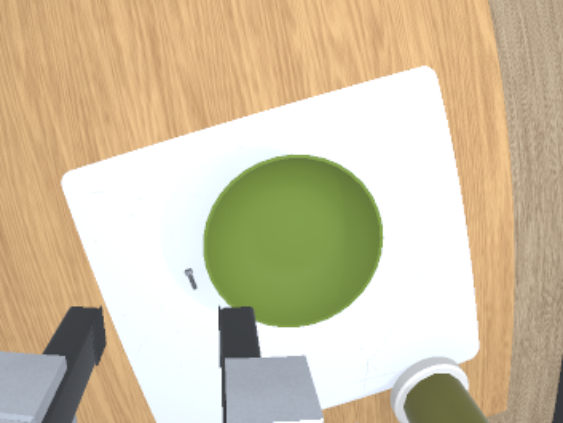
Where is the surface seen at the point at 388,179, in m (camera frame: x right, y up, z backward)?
(0.102, 0.029, -0.469)

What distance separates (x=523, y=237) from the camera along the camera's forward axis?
129.0 cm

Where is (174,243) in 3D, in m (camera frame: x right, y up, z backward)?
(-0.100, -0.030, -0.461)

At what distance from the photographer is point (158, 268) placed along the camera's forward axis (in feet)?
1.530

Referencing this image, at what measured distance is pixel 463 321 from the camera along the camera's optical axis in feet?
1.708

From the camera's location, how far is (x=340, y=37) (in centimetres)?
43.1

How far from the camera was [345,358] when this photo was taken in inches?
20.24

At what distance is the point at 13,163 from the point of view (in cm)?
42.4

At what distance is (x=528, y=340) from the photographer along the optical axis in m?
1.386

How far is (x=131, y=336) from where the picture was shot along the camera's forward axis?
482 mm

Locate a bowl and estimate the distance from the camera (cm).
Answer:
(292, 240), 46.9 cm
